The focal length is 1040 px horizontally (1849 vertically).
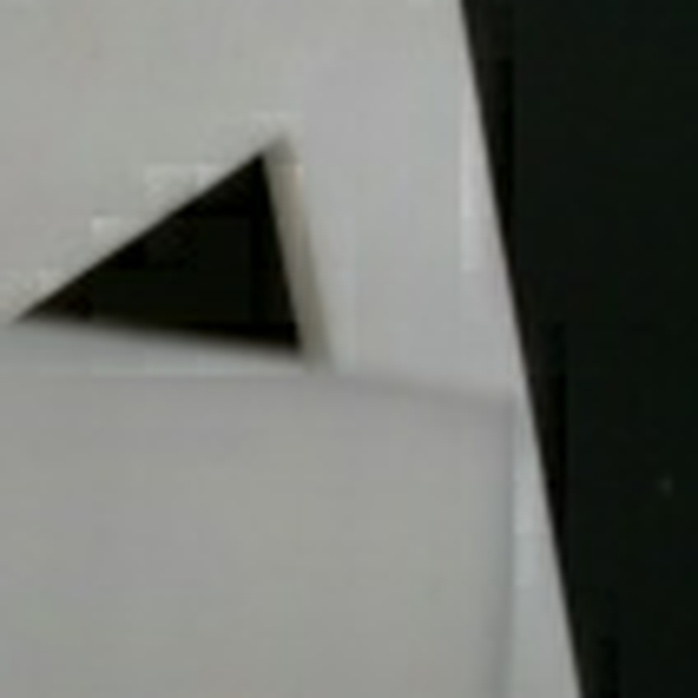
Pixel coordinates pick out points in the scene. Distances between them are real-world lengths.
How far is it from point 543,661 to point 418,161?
3.6 centimetres

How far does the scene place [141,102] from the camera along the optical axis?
113 mm

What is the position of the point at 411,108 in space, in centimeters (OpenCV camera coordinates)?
(0.7, -1.5, 11.9)

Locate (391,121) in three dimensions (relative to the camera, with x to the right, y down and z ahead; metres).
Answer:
(0.005, -0.014, 0.118)

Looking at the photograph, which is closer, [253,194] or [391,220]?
[391,220]

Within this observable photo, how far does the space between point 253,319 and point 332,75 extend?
3.4cm

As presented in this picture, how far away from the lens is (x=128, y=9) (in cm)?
11.2

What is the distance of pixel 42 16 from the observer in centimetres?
11.0

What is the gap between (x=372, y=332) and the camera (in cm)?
11.9

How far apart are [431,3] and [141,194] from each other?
1.34 inches

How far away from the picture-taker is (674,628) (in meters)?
0.160

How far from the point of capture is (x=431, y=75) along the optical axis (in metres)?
0.119

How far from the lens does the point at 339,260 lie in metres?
0.118

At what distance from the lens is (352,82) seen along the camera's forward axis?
11.7 centimetres

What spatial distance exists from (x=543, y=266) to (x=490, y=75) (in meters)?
0.017

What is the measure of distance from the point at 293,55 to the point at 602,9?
2.17 inches

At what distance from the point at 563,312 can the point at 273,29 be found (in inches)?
2.24

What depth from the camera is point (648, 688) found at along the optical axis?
160 millimetres

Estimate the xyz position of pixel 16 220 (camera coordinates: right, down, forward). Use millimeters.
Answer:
(-36, -8, 111)
